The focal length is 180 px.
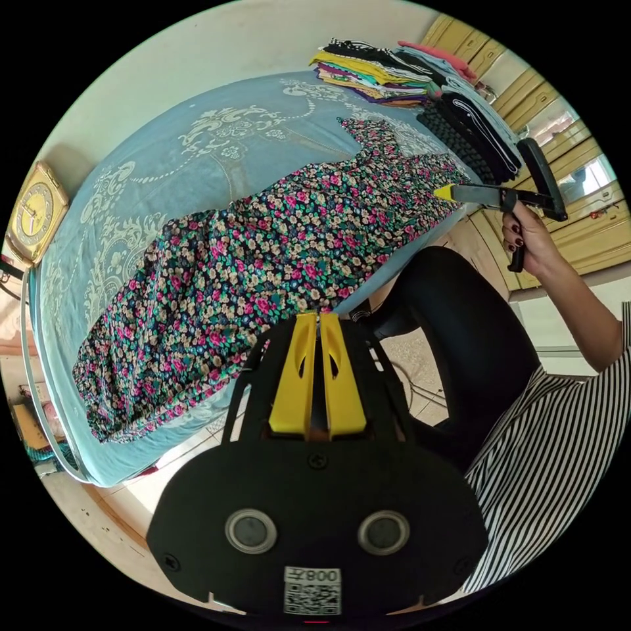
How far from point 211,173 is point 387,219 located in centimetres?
41.7

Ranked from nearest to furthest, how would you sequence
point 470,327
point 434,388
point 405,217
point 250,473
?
1. point 250,473
2. point 470,327
3. point 405,217
4. point 434,388

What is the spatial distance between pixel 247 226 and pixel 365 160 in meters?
0.326

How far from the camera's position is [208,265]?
0.284m

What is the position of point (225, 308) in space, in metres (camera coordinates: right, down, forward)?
(-0.150, -0.022, 0.281)

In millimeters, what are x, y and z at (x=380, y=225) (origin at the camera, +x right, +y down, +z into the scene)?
(122, -186, 316)

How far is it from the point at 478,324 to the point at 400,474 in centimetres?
30.9

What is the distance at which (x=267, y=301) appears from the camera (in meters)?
0.282

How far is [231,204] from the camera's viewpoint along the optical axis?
26.4 cm

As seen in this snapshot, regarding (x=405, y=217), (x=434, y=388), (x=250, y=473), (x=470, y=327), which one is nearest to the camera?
(x=250, y=473)

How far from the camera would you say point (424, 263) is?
1.085 feet

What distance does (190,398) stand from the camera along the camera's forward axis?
249 mm

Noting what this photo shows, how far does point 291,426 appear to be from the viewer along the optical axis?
0.061m

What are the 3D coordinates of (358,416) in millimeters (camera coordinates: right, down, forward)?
(16, 36, 65)

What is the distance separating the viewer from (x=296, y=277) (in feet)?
0.947

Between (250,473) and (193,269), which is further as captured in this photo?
(193,269)

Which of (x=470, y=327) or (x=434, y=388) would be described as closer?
(x=470, y=327)

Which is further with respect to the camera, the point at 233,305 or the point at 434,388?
the point at 434,388

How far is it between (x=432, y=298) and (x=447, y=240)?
4.277ft

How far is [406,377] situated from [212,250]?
45.63 inches

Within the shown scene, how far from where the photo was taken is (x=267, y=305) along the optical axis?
0.920 feet

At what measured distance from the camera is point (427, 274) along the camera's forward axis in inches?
12.55

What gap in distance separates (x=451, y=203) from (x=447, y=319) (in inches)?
14.98
